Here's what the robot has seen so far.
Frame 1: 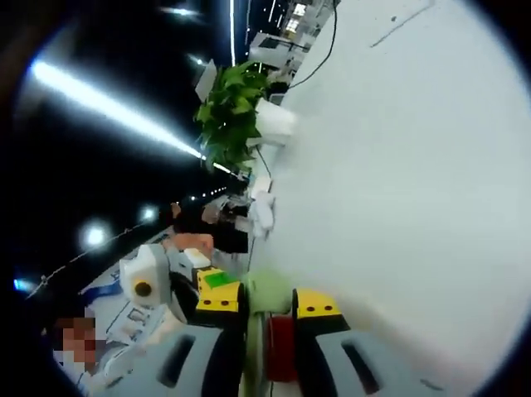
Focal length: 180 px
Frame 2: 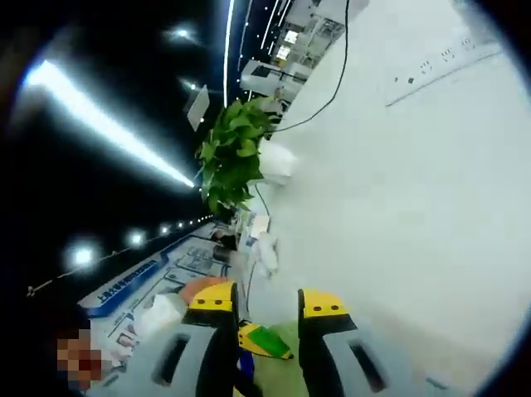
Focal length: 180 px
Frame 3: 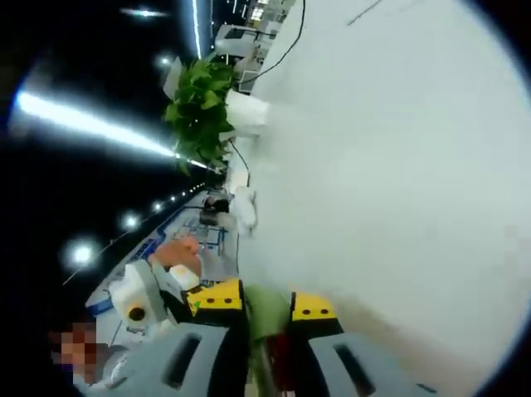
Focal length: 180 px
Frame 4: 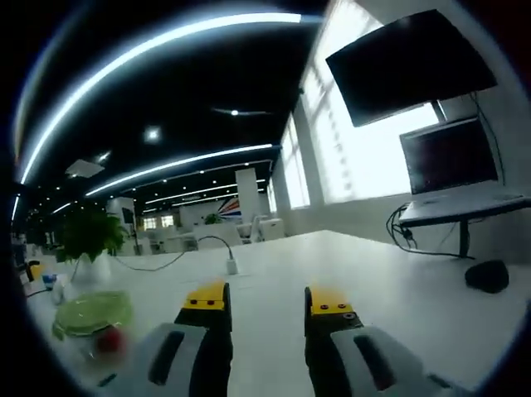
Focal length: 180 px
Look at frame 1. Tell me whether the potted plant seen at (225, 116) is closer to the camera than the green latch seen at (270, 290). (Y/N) N
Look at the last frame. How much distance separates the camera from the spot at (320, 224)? 246.4 centimetres
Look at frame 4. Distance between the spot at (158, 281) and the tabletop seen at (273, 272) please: 40.2 centimetres
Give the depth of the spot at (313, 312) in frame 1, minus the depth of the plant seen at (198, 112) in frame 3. -29.5 centimetres
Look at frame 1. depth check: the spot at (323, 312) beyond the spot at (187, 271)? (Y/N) N
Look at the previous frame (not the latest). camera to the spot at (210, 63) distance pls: 31.5 centimetres
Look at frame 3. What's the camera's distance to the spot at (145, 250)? 246.5 centimetres
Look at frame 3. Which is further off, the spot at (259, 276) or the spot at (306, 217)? The spot at (259, 276)
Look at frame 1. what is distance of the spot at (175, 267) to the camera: 17.6 centimetres
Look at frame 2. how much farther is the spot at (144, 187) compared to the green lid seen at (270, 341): 259.0 centimetres
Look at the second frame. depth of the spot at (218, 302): 7.9 centimetres
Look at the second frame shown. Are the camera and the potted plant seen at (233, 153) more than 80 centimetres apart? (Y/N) N
